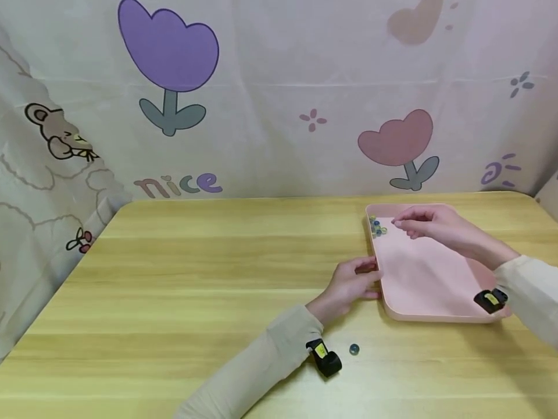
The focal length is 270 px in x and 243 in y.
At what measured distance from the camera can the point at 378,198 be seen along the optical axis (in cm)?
65.2

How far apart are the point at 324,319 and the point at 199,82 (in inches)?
18.20

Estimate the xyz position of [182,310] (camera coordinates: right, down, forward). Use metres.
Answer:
(-0.159, 0.185, 0.456)

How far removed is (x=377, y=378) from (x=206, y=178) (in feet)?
1.740

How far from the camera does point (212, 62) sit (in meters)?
0.435

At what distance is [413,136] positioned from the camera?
0.536 m

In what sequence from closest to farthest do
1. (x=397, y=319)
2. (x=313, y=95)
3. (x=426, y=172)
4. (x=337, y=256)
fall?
(x=397, y=319)
(x=313, y=95)
(x=337, y=256)
(x=426, y=172)

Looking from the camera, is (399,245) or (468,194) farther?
(468,194)

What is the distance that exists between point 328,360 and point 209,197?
1.585ft

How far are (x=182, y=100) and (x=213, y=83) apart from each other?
0.231ft

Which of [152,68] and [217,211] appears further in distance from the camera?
[217,211]

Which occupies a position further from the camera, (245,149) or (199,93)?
(245,149)

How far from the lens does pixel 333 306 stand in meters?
0.375

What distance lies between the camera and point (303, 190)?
0.659 m

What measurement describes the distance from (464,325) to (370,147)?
1.267ft

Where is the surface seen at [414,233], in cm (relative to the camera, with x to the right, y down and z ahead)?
(21.6, 4.2, 41.6)

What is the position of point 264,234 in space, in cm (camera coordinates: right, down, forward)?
(-3.1, 5.9, 57.8)

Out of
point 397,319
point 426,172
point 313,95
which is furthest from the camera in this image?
point 426,172

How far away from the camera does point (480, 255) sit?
330mm

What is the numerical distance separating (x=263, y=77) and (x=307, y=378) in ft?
1.674

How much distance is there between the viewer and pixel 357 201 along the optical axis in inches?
25.69

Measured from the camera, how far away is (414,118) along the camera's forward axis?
503mm

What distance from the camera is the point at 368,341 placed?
398mm
